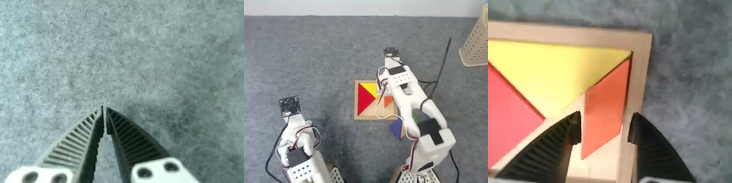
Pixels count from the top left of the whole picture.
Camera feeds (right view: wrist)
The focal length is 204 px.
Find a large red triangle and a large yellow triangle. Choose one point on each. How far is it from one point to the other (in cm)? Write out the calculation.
Large red triangle: at (495, 108), depth ≈ 13.8 cm
Large yellow triangle: at (553, 67), depth ≈ 12.9 cm
Offset across the image ≈ 4.9 cm
Depth offset = 13.8 - 12.9 = 0.9 cm
Straight-line distance = sqrt(offset across the image^2 + depth offset^2) = sqrt(4.9^2 + 0.9^2) = 5.0 cm
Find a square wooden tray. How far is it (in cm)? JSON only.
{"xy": [642, 67], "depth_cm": 12.7}
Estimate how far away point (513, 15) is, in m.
0.129
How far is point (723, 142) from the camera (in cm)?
14.5
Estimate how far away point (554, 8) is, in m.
0.127
